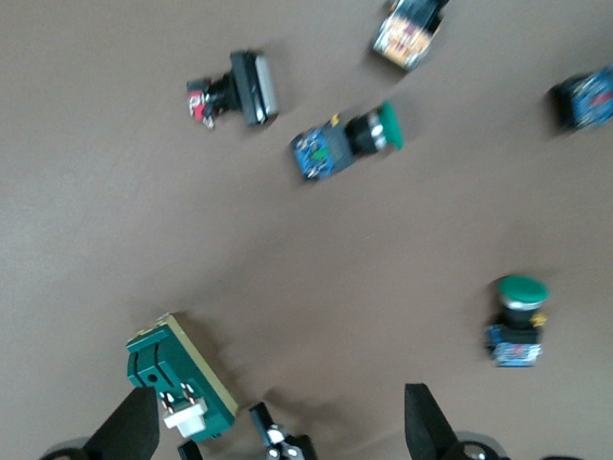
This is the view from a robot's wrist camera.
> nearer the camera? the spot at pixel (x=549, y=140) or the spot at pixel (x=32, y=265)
The spot at pixel (x=549, y=140) is in front.
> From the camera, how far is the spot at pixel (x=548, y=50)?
Somewhere near 30.7 cm.
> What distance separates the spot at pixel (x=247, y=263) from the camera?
The depth is 37.0 cm.
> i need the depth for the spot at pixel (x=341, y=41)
The depth is 31.1 cm.
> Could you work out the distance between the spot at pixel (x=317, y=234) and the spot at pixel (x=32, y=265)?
Just about 26.0 cm.
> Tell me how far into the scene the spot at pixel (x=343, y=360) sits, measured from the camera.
Close to 39.9 cm.
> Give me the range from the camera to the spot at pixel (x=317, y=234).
Close to 35.9 cm.
